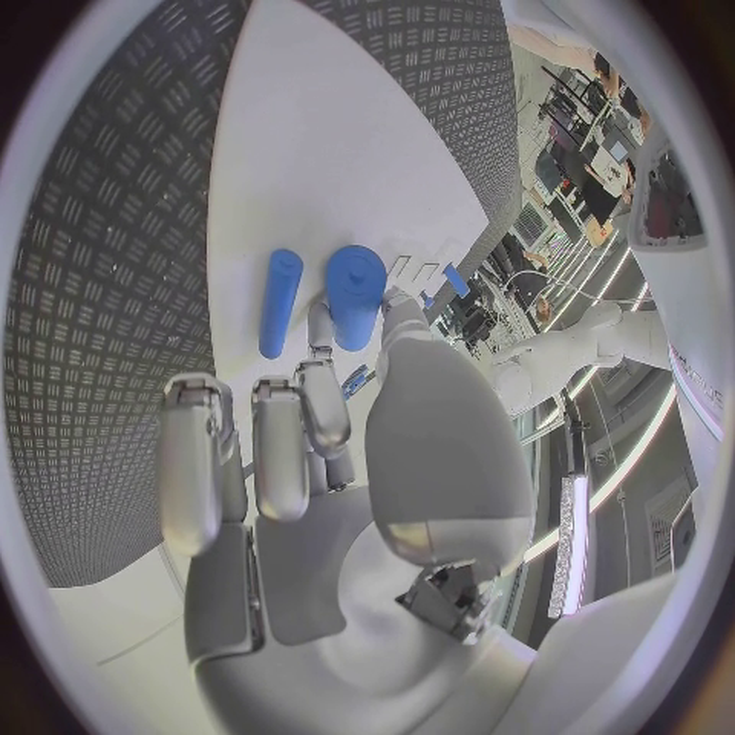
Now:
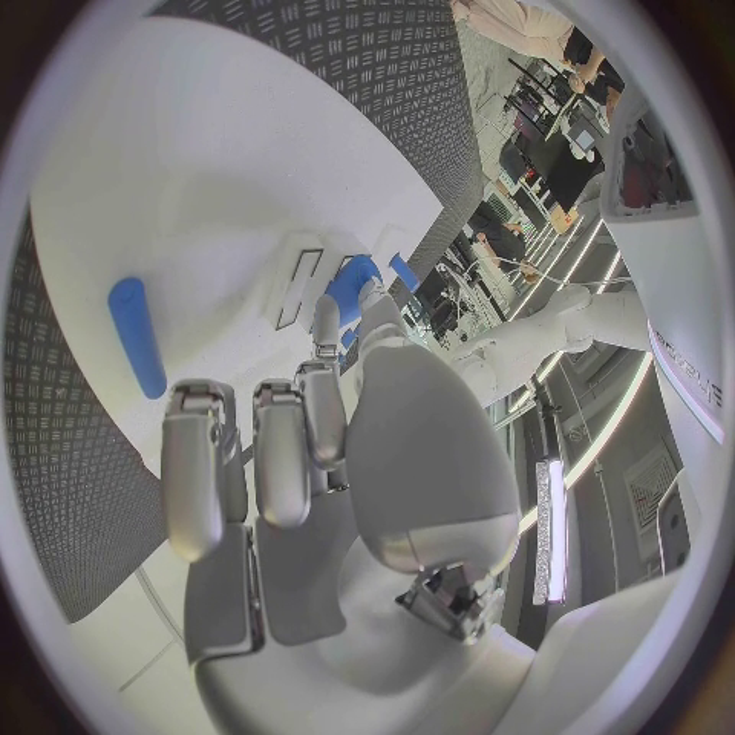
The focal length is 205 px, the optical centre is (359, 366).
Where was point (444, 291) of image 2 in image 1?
[478, 300]
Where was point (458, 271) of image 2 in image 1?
[494, 281]
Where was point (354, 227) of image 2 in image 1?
[427, 239]
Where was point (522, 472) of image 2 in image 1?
[546, 490]
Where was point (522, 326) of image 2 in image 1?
[556, 338]
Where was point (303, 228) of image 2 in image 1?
[397, 237]
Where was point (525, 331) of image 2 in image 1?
[559, 343]
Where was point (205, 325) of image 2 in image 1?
[313, 305]
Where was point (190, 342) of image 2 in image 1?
[298, 317]
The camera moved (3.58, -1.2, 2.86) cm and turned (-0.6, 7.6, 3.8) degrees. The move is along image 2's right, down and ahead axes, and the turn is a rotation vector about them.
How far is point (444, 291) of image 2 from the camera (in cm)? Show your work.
Same point in image 1: (478, 300)
Lens distortion: too large to triangulate
Depth by eye: about 179.6 cm
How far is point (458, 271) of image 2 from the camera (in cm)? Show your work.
Same point in image 1: (494, 281)
Lens distortion: too large to triangulate
Depth by eye: about 75.4 cm
